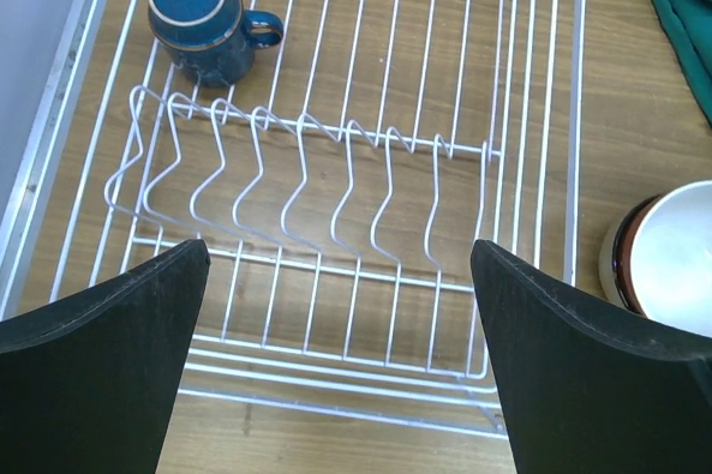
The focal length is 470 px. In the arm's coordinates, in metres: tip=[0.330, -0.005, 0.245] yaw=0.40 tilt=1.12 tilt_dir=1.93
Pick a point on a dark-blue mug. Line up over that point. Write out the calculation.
Dark-blue mug: at (209, 36)
Spot straight below the gripper: (326, 287)
Offset right in the picture ≈ -0.081 m
Offset up in the picture ≈ 0.159 m
Picture right, in the arm's axes = (cos(yaw), sin(yaw)) = (cos(0.40), sin(0.40)) = (0.921, 0.389)
Picture up, in the arm's axes = (-sin(yaw), cos(yaw)) = (-0.389, 0.921)
Move = offset right * picture right + offset up * picture up = -0.081 * (0.921, 0.389) + 0.159 * (-0.389, 0.921) = (-0.136, 0.115) m
New position = tip + move = (0.330, -0.005) + (-0.136, 0.115) = (0.194, 0.110) m
Distance to move = sqrt((-0.136)^2 + 0.115^2) = 0.178 m
Already lined up (within 0.02 m)? 0.178 >= 0.02, so no
